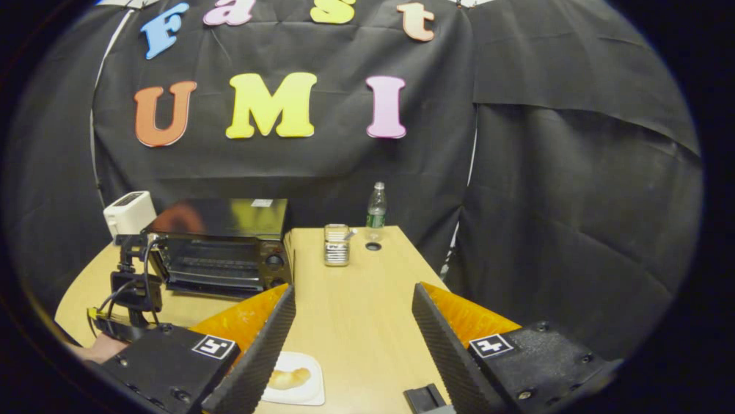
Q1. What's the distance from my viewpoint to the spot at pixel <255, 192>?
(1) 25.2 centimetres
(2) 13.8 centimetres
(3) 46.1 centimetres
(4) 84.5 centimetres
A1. 4

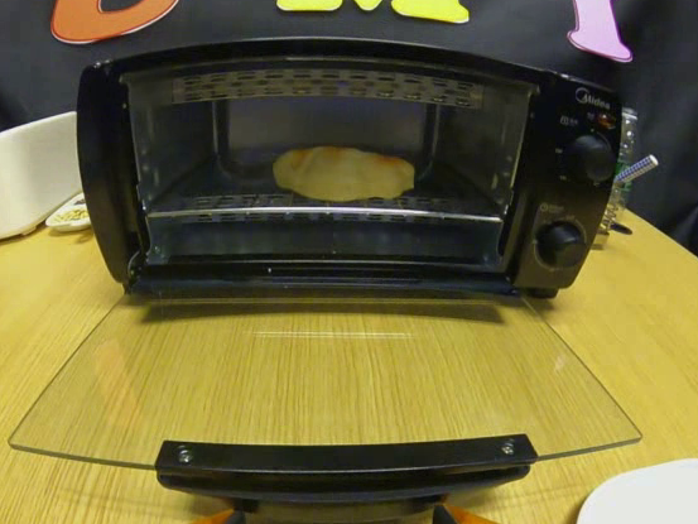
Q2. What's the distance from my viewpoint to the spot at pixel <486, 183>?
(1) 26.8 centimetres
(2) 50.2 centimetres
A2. 1

